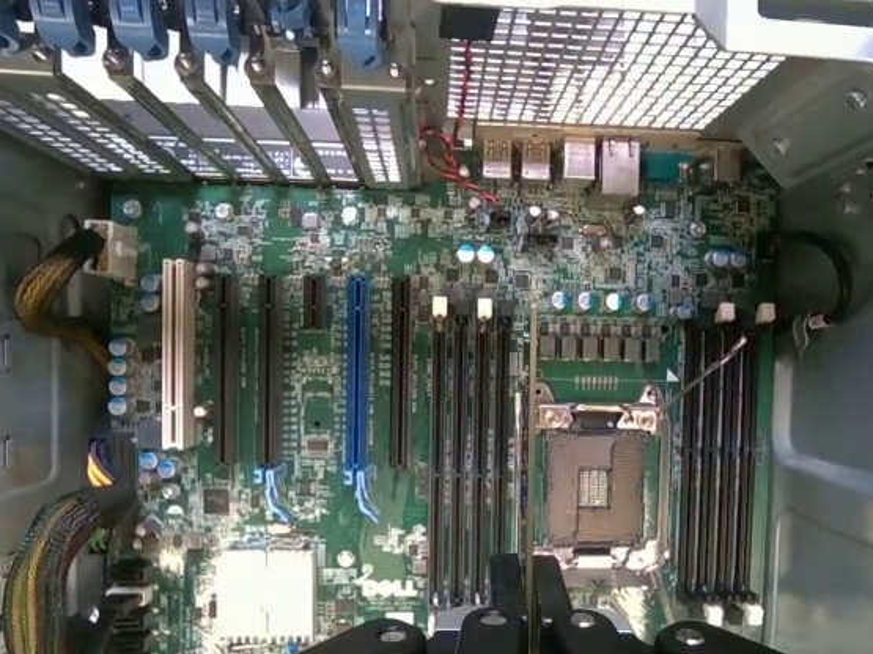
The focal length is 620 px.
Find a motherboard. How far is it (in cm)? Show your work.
Position in the image: (378, 392)
Endpoints: (136, 447), (769, 439)
Size in pixels = sqrt((769 - 136)^2 + (447 - 439)^2) = 633 px
Physical size ≈ 30.6 cm
Distance = focal length * physical size / size in pixels = 620 * 30.6 / 633 = 30.0 cm
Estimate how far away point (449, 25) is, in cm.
16.5
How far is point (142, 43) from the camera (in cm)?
17.0
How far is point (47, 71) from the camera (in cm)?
17.8
